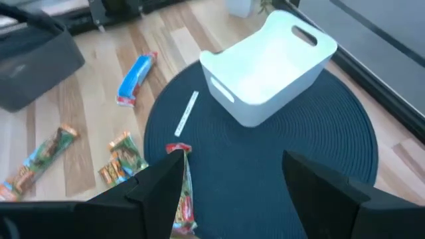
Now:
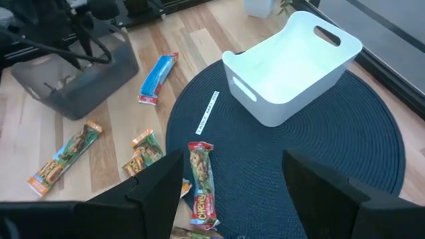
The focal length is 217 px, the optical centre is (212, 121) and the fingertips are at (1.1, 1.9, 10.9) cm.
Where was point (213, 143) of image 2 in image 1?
[192, 144]
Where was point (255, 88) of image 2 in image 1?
[232, 89]
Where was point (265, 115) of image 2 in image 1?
[243, 115]
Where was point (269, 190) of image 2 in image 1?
[250, 192]
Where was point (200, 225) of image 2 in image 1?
[177, 228]
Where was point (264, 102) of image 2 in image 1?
[241, 103]
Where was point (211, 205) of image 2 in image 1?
[189, 208]
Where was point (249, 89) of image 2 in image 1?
[226, 90]
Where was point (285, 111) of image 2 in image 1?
[262, 111]
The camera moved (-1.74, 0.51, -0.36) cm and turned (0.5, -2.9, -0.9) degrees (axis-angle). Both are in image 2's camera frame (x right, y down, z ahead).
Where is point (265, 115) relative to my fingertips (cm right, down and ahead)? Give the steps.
In image 1: (243, 115)
Lens distortion: small
Without the rotation = (243, 115) rotated by (-0.5, 2.9, 0.9) degrees = (254, 117)
Parallax in x = 254 − 265 = -11 px
Pixels from centre = 254 − 212 = 42 px
Depth = (focal length × move right − pixels from centre × move ahead) / parallax = (217 × (-1.74) − 42 × (-0.36)) / (-11) = (-377.58 − (-15.12)) / (-11) = -362.46 / (-11) = 33.0 cm
Right of the camera = (x − centre x) × depth / focal length = (265 − 212) × 33.0 / 217 = 8.1 cm
Down from the camera = (y − centre y) × depth / focal length = (115 − 121) × 33.0 / 217 = -0.9 cm
From the fingertips = (right, down, depth) − fingertips = (8.1, -0.9, 33.0) − (1.1, 1.9, 10.9) = (7.0, -2.8, 22.1) cm
If I closed now, would that point be between the fingertips? no
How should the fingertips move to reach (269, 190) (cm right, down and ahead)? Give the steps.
In image 1: (250, 192)
Lens distortion: small
Without the rotation = (250, 192) rotated by (-0.5, 2.9, 0.9) degrees = (260, 196)
Parallax in x = 260 − 269 = -9 px, too small to triangulate
Depth by eye ≈ 31.7 cm
Right of the camera = (x − centre x) × depth / focal length = (269 − 212) × 31.7 / 217 = 8.3 cm
Down from the camera = (y − centre y) × depth / focal length = (190 − 121) × 31.7 / 217 = 10.1 cm
From the fingertips = (right, down, depth) − fingertips = (8.3, 10.1, 31.7) − (1.1, 1.9, 10.9) = (7.2, 8.2, 20.8) cm
If I closed now, would that point be between the fingertips? no
